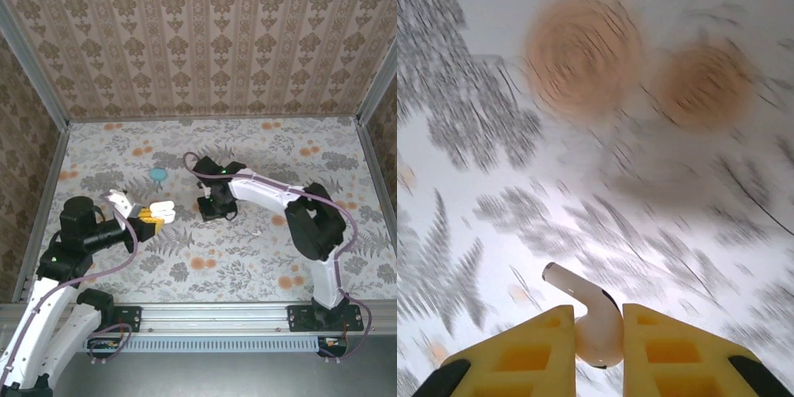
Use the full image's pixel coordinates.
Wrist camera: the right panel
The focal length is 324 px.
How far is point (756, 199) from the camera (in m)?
0.114
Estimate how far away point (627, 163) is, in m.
0.120
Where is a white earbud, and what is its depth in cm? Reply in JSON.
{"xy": [575, 291], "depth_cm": 9.8}
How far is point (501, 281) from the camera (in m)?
0.150
